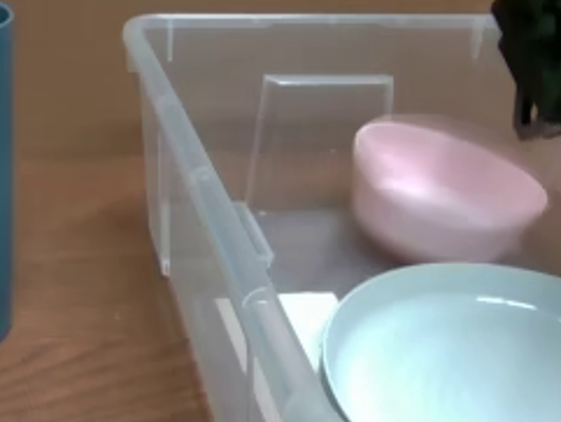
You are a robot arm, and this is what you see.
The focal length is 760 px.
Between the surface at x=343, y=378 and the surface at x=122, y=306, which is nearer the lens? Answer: The surface at x=343, y=378 is nearer the lens.
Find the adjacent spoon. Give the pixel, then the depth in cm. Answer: I can't tell, because I don't see any adjacent spoon.
